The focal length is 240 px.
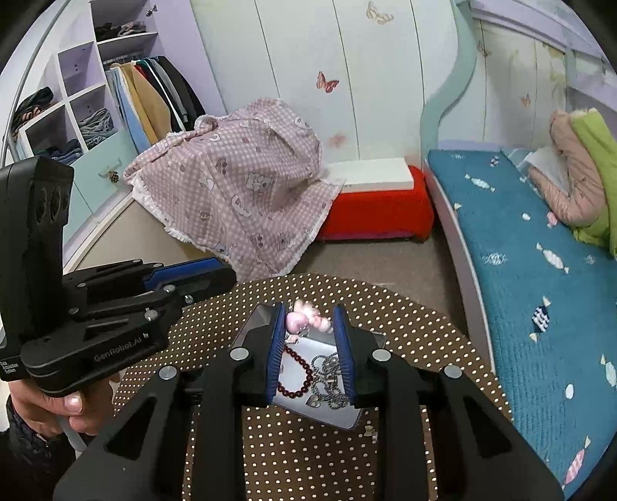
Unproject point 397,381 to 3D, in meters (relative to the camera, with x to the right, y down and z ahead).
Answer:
(0.027, 0.040, 0.061)

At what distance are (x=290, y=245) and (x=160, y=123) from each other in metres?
0.885

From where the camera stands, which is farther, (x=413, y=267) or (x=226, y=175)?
(x=413, y=267)

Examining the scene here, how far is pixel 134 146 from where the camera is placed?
2.709ft

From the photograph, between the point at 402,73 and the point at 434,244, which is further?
the point at 434,244

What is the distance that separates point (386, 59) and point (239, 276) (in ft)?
4.166

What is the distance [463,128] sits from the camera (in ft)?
3.314

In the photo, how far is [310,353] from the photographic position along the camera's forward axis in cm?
26.6

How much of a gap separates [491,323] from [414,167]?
1.056 metres

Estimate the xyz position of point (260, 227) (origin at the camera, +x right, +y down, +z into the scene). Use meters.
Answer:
(-0.178, -0.090, 0.869)

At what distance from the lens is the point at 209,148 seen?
2.212 feet

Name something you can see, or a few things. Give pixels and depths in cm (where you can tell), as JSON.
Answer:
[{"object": "dark red round-bead bracelet", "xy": [299, 376]}, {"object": "tangled silver link chain", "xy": [328, 370]}, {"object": "tiny pale trinket", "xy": [370, 430], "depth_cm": 18.5}, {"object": "pink beaded fluffy ornament", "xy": [297, 322], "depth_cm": 12.1}, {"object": "small silver heart pendant", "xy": [314, 403], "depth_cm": 22.0}]

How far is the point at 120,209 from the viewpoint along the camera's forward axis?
0.732 m

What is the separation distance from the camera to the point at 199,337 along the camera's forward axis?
31.5cm

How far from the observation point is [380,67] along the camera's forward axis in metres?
0.914

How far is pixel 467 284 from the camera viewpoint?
0.656 metres

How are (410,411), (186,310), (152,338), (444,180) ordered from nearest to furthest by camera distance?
(410,411) < (152,338) < (186,310) < (444,180)

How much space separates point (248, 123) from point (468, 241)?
0.954 meters
